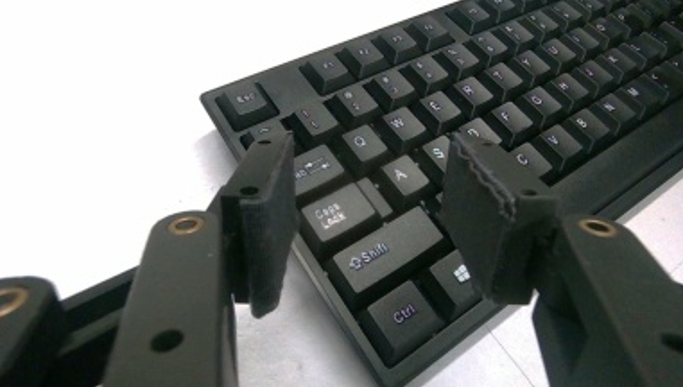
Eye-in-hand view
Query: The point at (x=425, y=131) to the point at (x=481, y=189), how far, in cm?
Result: 6.6
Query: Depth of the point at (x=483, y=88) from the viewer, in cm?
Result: 16.5
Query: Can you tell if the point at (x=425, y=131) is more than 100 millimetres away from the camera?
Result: Yes.
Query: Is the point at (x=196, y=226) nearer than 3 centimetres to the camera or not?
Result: No.
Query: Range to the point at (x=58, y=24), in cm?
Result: 19.3
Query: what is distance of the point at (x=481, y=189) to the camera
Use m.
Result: 0.088
